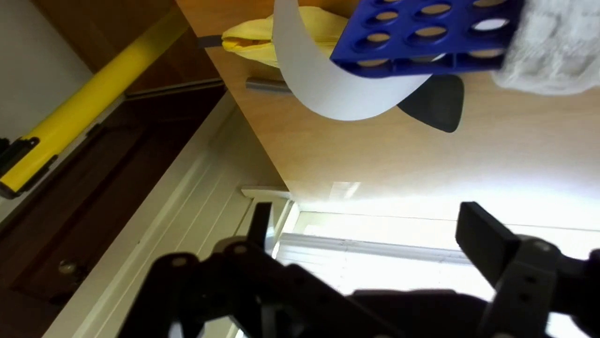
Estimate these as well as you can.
Along the camera's viewing axis, the white curl at (x=337, y=89) is 0.24 meters out.
Along the camera's viewing axis, the spot at (x=427, y=181) is 0.65 meters out.
Along the camera's viewing axis, the spot at (x=213, y=173) is 1.16 meters out.
Along the camera's viewing axis, the spot at (x=462, y=269) is 0.67 meters out.
